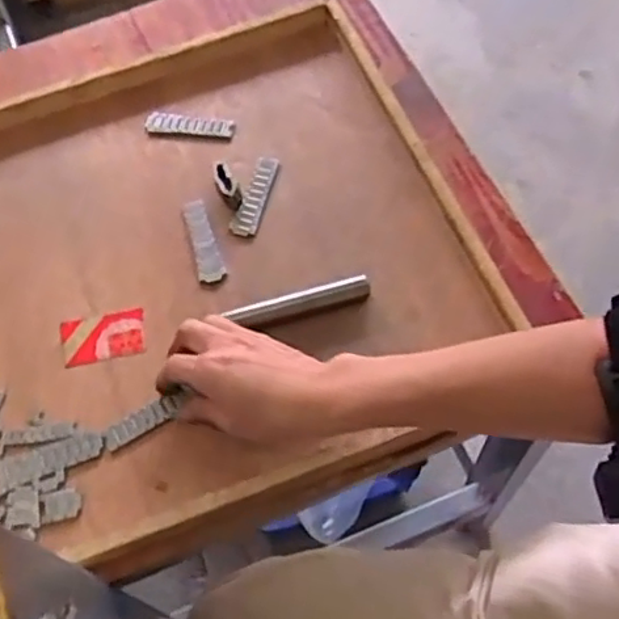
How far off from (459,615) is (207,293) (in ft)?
0.924

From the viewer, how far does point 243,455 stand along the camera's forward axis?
520 mm

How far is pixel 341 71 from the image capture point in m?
0.677

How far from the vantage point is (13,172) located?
65.5 centimetres

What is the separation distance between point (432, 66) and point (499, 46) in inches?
5.25

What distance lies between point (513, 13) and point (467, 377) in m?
1.169

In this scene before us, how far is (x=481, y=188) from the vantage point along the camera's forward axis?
63.0 cm

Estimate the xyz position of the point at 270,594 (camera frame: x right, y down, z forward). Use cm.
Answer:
(-2.8, 20.9, 56.4)

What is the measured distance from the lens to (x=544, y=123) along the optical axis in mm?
1301

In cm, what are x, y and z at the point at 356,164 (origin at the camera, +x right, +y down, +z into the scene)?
(3.8, -11.8, 63.6)

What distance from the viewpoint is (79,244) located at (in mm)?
612

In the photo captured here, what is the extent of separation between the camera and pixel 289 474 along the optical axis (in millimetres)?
497

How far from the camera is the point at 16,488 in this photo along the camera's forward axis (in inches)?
20.21

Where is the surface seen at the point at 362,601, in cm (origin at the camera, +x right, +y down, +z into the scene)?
(3.7, 20.3, 53.9)

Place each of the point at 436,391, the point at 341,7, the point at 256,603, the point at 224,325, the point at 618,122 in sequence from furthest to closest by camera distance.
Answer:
the point at 618,122
the point at 341,7
the point at 256,603
the point at 224,325
the point at 436,391

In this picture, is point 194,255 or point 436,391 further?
point 194,255

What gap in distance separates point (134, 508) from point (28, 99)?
366mm

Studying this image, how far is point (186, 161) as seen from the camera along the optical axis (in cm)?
63.8

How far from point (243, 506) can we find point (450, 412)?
15.3cm

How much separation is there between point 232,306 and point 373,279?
0.345 ft

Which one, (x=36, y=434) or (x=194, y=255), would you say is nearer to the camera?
(x=36, y=434)

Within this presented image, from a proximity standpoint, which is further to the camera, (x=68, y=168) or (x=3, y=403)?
(x=68, y=168)

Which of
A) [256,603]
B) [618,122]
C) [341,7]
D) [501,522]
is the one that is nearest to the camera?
[256,603]
